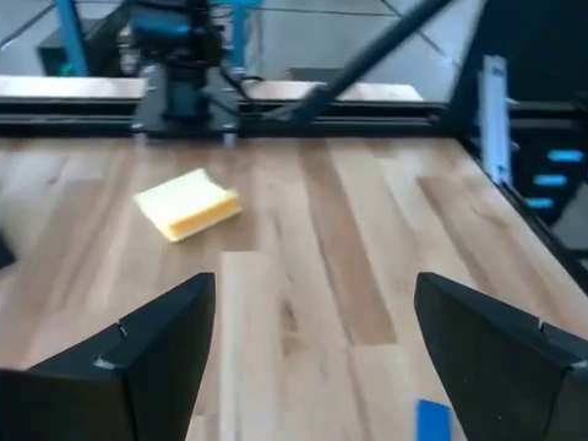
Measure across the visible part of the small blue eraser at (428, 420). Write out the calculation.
True span ≈ 2.1 cm
Opposite edges: (417, 420), (450, 420)
Span in pixels = 450 − 417 = 33 px
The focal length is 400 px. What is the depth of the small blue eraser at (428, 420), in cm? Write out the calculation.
Distance = focal length × true span ÷ span in pixels = 400 × 2.1 ÷ 33 = 25.5 cm
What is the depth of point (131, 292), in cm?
32.3
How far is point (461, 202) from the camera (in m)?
0.442
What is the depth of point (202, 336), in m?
0.091
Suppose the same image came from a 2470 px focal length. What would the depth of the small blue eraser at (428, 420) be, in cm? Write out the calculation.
Distance = focal length × true span ÷ span in pixels = 2470 × 2.1 ÷ 33 = 157.2 cm
